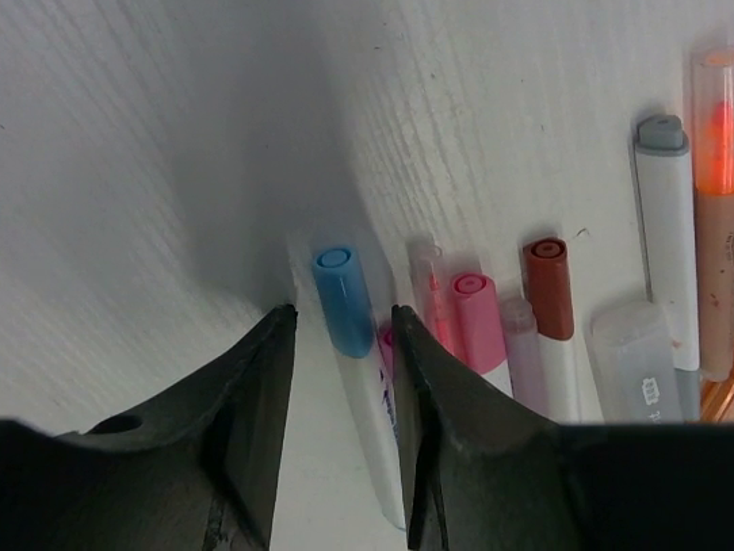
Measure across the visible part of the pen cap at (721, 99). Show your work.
Physical span ≈ 3.9 cm
Edges: (714, 194), (726, 48)
Apparent span = √((726 − 714)² + (194 − 48)²) = 146 px
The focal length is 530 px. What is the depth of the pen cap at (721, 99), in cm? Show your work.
Depth = focal length × physical span ÷ apparent span = 530 × 3.9 ÷ 146 = 14.2 cm
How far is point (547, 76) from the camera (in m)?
0.130
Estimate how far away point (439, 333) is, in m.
0.156
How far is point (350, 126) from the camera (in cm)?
12.7
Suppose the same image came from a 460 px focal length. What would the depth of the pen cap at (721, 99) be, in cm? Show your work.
Depth = focal length × physical span ÷ apparent span = 460 × 3.9 ÷ 146 = 12.3 cm
